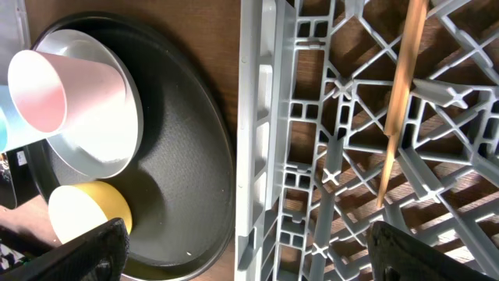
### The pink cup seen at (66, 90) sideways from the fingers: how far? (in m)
0.165 m left.

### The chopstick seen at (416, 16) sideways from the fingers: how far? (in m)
0.115 m right.

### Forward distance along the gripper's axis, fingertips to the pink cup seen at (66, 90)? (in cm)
15.2 cm or so.

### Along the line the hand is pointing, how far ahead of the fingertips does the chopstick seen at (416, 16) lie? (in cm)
12.0 cm along the approach axis.

